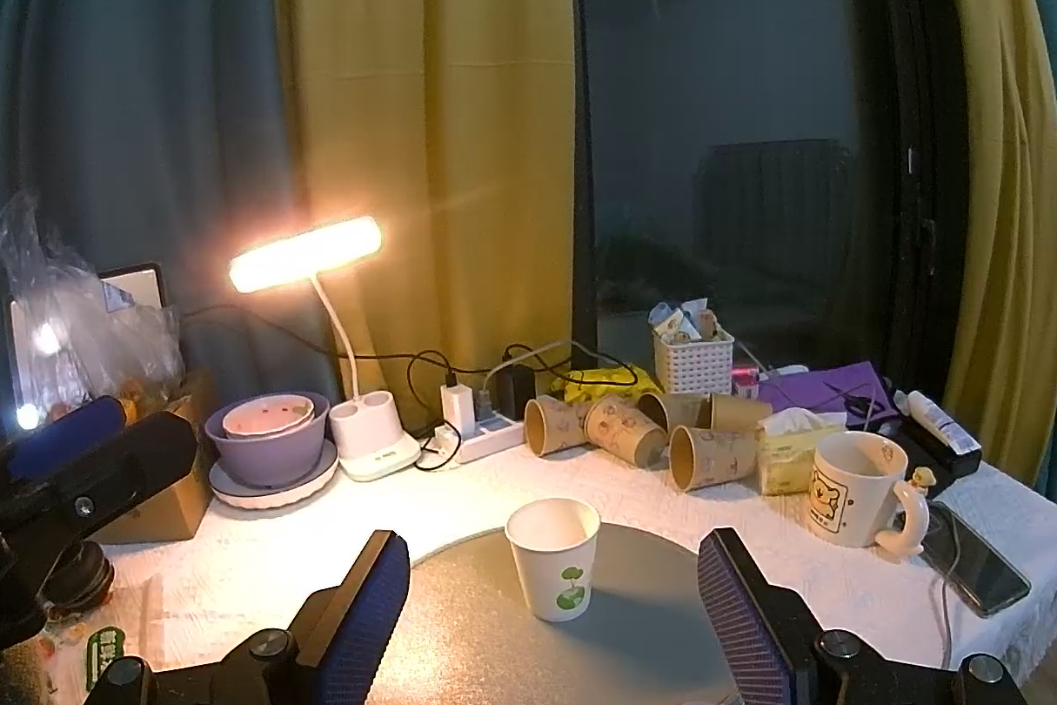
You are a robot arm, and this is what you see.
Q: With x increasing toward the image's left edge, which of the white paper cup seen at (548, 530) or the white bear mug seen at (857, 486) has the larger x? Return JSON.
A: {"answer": "the white paper cup"}
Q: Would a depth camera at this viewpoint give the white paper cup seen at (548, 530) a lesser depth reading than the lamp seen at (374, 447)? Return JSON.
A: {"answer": "yes"}
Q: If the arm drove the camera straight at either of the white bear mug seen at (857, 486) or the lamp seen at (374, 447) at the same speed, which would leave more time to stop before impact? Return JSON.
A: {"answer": "the lamp"}
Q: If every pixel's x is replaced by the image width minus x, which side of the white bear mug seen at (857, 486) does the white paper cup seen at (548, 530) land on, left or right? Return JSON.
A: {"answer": "right"}
